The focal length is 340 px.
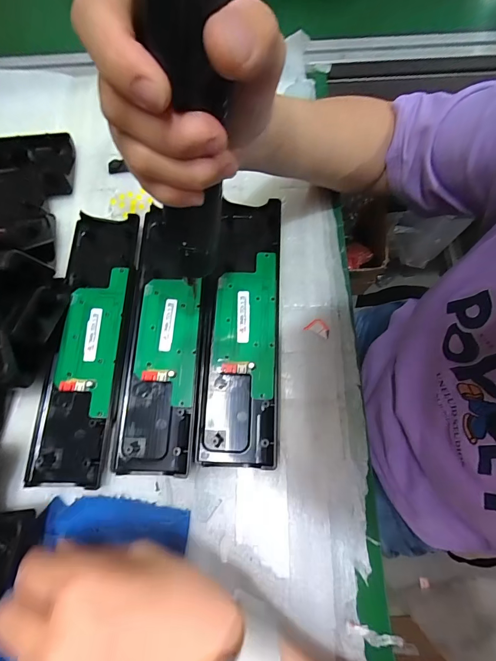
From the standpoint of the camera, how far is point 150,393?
30.4 centimetres

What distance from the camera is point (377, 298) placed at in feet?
1.878

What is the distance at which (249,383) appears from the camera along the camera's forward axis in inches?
11.89

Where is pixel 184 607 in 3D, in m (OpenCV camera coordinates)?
(-0.032, 0.141, 0.175)

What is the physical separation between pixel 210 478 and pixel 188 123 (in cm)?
25.4

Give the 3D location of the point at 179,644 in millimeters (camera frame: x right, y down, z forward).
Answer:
(-32, 149, 163)

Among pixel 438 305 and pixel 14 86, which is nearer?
pixel 438 305

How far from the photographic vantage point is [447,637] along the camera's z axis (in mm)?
911

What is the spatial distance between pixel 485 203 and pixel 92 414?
0.363m

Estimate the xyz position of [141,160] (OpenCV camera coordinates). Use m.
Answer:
(-0.047, -0.075, 0.151)

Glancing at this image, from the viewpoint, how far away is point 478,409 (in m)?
0.266

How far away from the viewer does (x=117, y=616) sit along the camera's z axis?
0.520ft

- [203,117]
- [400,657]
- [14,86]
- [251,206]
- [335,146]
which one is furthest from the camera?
[400,657]

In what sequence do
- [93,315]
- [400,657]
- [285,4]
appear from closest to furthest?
[93,315], [285,4], [400,657]

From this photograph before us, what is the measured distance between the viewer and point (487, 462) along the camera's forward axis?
0.252m

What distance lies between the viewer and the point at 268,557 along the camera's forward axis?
0.262 meters

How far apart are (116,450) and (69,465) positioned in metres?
0.039

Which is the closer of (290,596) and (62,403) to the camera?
(290,596)

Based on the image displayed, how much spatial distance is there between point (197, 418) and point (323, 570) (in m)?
0.149

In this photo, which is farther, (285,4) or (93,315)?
(285,4)

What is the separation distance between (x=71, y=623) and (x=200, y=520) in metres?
0.132

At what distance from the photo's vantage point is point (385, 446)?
0.395 metres

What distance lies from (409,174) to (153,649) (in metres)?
0.376
